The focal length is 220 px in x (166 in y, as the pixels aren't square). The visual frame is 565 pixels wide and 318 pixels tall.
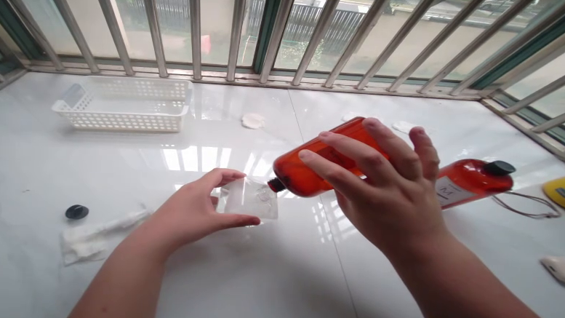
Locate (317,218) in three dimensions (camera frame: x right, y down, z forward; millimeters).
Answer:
(52, 126, 414)

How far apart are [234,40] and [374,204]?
55.8cm

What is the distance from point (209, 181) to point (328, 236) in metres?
0.229

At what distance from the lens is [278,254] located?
1.204ft

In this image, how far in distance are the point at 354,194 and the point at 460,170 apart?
288 mm

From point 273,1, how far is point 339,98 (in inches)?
15.99

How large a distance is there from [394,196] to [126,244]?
0.278 m

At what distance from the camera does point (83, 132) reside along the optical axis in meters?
0.397

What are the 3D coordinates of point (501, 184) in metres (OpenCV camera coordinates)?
(0.303, 0.042, 0.417)

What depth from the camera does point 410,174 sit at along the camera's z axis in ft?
0.764

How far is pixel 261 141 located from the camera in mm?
1129

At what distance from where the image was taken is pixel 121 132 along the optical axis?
0.423m

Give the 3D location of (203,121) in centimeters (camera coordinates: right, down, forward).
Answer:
(-30.3, -18.9, 80.8)

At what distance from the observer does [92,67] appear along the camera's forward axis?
19.34 inches

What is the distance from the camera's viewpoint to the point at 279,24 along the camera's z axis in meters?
0.488

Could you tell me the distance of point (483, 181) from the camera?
0.419m

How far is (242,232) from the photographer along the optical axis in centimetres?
36.2
